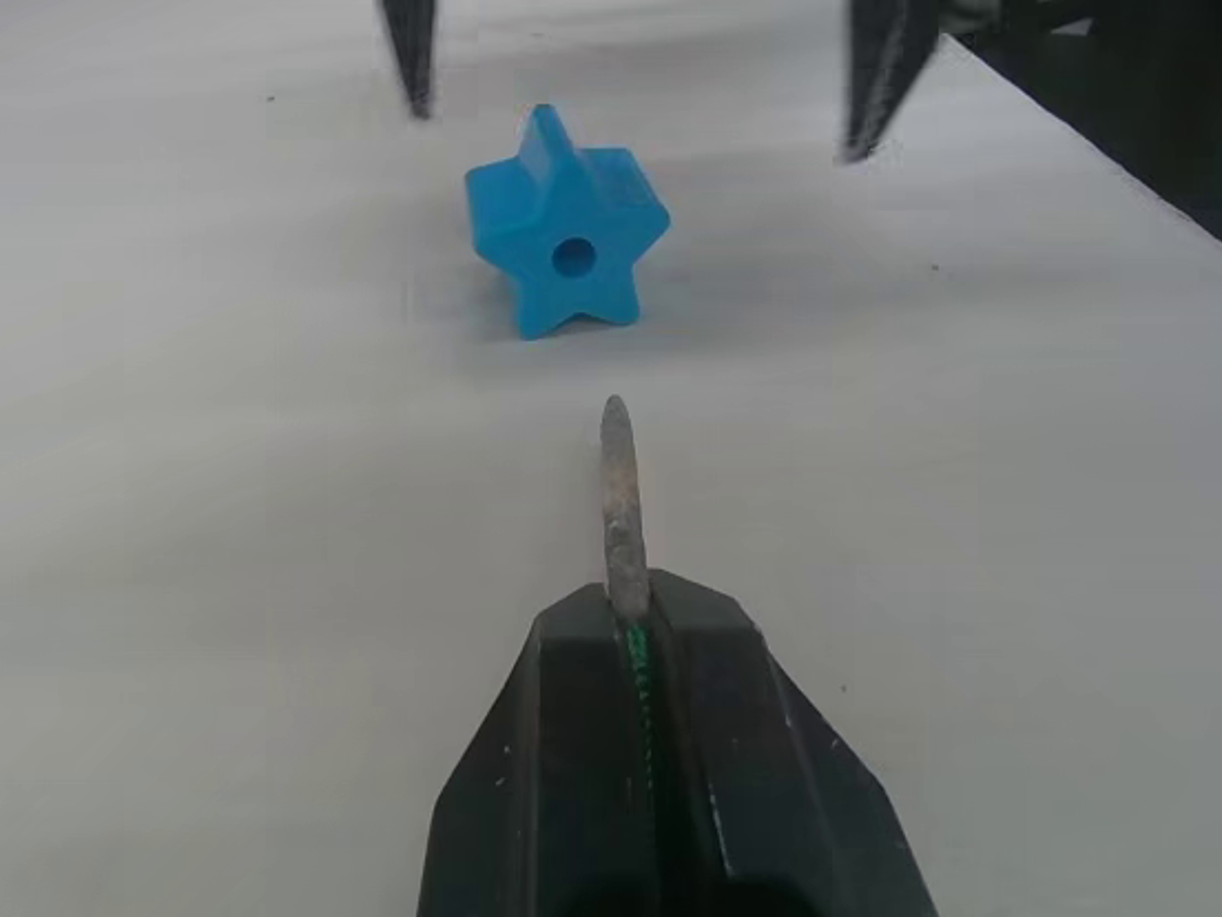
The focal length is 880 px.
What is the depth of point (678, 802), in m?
0.07
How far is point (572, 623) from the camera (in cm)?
7.9
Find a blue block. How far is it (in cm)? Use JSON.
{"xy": [565, 218], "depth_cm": 14.1}
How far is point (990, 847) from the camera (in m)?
0.09
